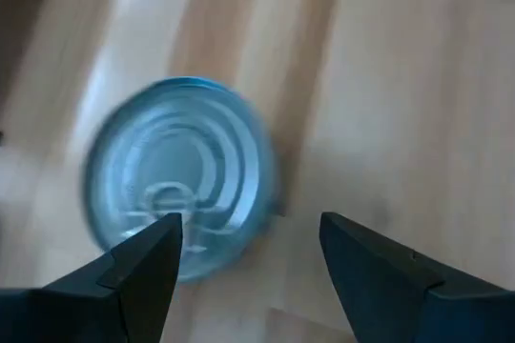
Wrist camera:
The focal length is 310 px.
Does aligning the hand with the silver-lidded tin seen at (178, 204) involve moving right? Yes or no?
no
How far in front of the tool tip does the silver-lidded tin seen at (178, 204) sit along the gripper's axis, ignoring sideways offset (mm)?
About 15 mm along the axis.
